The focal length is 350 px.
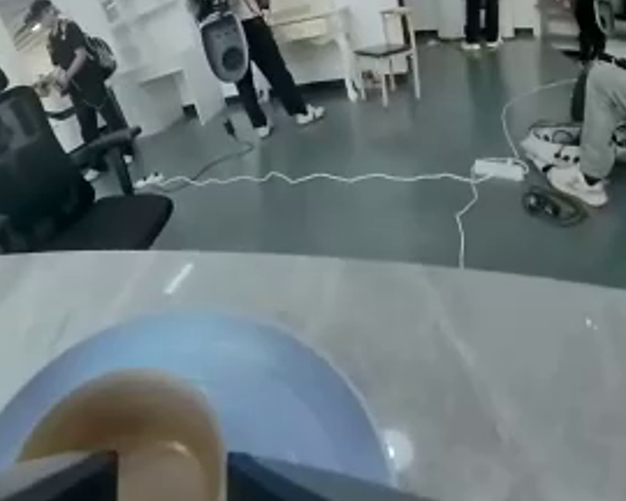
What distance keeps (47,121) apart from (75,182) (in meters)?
0.27

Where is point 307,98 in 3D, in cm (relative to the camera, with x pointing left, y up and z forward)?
(-0.2, 145.4, 336.1)

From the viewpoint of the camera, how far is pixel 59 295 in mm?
311

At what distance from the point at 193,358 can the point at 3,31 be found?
516.9 centimetres

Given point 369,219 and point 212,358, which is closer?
point 212,358

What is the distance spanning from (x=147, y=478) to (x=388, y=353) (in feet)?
0.54

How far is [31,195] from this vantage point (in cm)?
97.2

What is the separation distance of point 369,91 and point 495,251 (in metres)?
2.28

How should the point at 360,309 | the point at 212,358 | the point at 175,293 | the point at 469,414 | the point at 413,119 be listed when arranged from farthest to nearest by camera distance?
the point at 413,119 > the point at 175,293 > the point at 360,309 > the point at 212,358 > the point at 469,414

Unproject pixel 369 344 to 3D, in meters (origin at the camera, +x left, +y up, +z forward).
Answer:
(-0.039, -0.060, 0.235)

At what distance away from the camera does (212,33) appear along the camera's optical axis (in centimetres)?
217.3

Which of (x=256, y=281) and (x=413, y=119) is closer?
(x=256, y=281)

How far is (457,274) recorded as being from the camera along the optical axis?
0.28m

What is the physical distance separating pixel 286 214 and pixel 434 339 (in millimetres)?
1622

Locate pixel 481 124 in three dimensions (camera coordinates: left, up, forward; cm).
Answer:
(-114.2, 82.0, 236.9)

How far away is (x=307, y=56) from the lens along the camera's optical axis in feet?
10.85

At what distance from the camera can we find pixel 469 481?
16.3 centimetres

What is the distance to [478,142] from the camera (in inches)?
85.01

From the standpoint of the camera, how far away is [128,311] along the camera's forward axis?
11.07 inches

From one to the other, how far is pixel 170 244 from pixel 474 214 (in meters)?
1.48

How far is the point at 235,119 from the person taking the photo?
128.44 inches

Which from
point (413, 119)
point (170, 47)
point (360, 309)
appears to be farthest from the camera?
point (170, 47)
